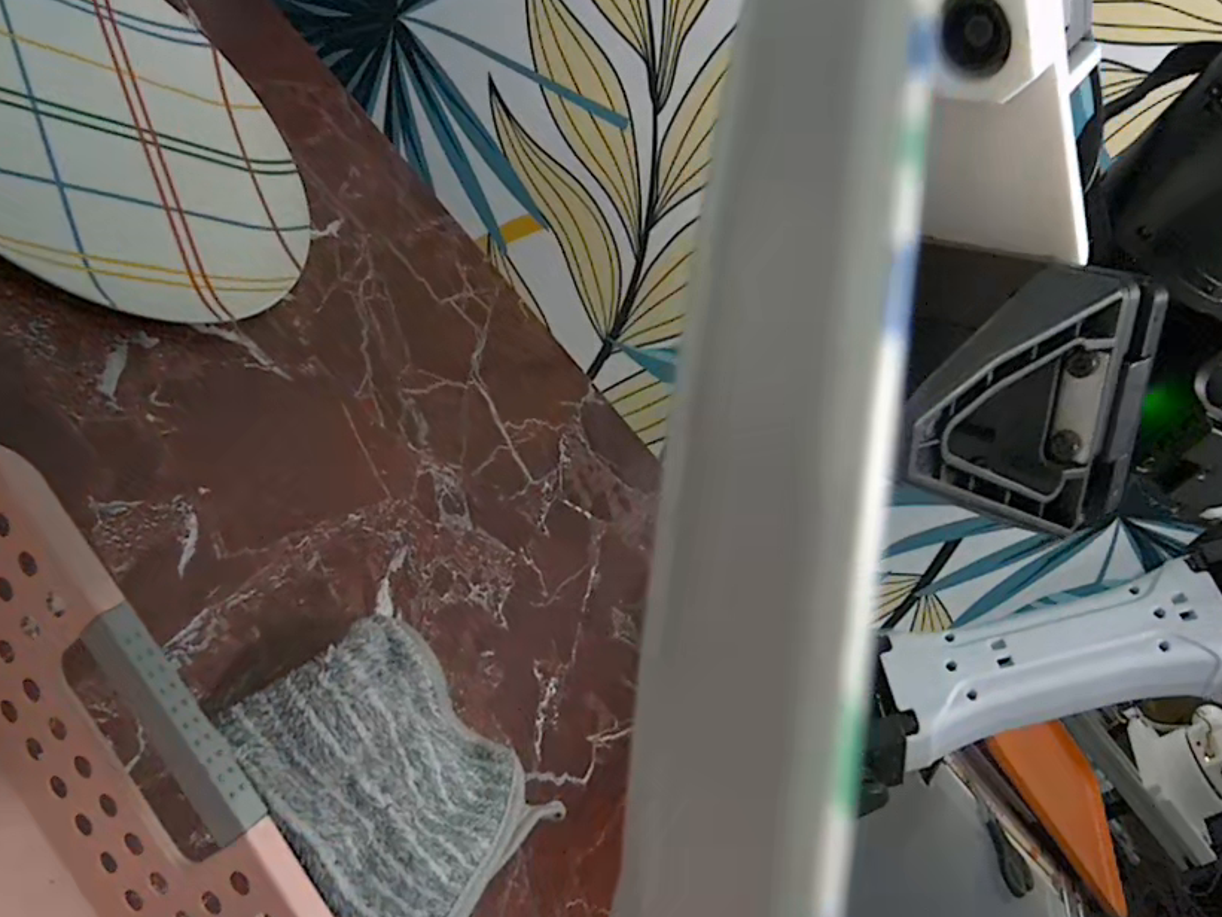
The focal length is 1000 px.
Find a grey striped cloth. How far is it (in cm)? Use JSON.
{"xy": [389, 792], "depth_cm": 43.4}
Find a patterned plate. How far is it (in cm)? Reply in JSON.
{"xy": [51, 103], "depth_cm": 52.1}
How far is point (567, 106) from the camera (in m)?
0.786
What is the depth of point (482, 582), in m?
0.601
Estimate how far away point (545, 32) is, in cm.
76.5
